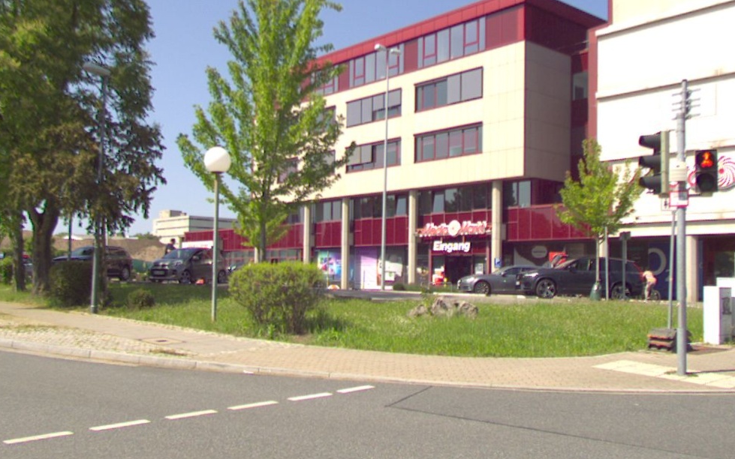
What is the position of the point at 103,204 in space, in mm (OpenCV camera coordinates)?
(-6366, -585, 17863)

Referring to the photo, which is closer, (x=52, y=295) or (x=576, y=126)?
(x=52, y=295)

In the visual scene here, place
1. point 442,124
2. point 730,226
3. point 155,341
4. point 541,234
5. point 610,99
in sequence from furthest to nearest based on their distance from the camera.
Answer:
point 442,124
point 541,234
point 610,99
point 730,226
point 155,341

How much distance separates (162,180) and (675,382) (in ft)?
47.8

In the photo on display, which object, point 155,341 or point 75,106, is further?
point 75,106

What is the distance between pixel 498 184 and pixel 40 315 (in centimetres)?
3440

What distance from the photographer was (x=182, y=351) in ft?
36.8

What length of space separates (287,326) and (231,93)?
6.74m

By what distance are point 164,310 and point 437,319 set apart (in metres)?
7.16

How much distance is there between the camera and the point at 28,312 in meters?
19.5

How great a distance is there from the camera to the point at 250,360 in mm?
10192

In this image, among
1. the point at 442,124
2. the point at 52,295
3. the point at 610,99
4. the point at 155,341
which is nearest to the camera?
the point at 155,341

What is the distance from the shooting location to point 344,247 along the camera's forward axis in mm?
58983

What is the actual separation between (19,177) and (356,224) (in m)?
41.3

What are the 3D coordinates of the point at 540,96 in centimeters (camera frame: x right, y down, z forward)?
(1083, -809, 4753)

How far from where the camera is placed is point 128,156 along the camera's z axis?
18.8 metres

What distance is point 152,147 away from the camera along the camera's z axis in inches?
772

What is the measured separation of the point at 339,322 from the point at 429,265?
40.1 meters

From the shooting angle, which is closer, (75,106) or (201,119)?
(201,119)

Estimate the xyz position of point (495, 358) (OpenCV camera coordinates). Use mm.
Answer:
(1840, 1801, 10795)

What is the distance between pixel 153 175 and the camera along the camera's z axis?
19.6 metres

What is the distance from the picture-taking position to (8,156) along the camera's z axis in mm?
21348

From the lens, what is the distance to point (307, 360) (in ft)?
33.6
